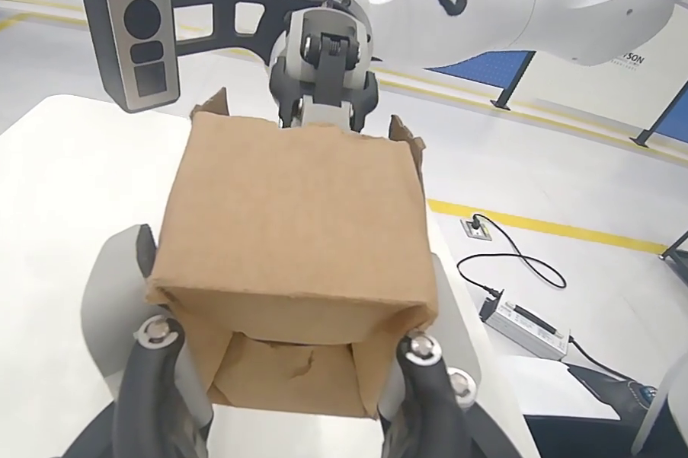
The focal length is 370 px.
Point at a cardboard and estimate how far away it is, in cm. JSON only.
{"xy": [292, 267], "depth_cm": 9.4}
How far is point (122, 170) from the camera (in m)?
0.448
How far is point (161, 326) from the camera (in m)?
0.092
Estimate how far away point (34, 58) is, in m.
1.990
